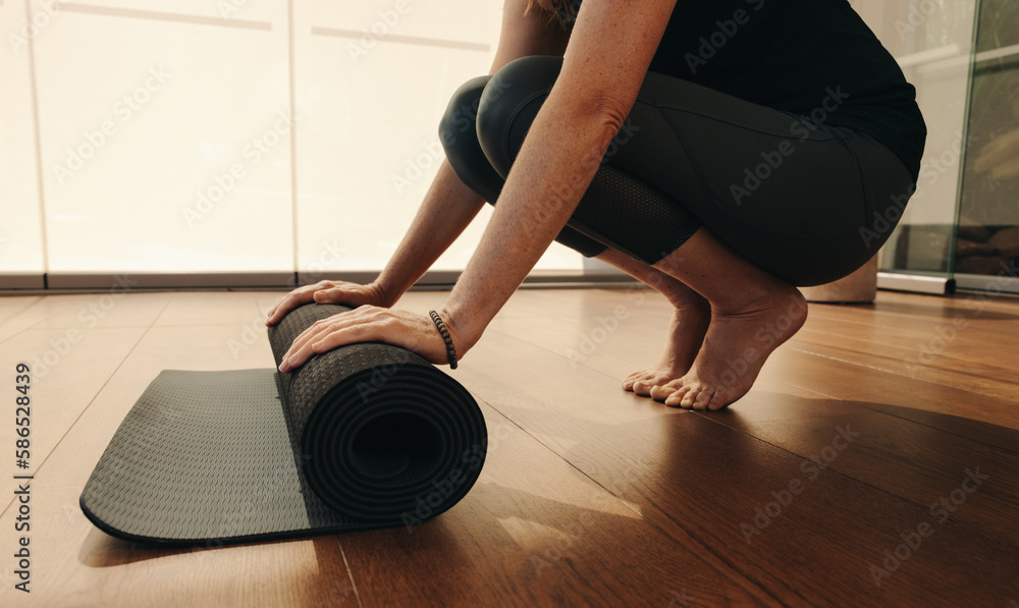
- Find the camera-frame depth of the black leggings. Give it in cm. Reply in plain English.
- From the lens, the black leggings are about 86.6 centimeters away.
